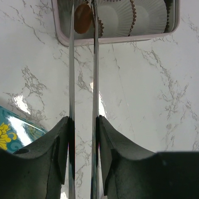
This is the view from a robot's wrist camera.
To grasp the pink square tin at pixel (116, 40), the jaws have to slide right.
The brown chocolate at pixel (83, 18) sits 13 centimeters from the gripper's fingertips.
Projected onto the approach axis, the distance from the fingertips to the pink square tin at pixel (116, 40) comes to 15 centimeters.
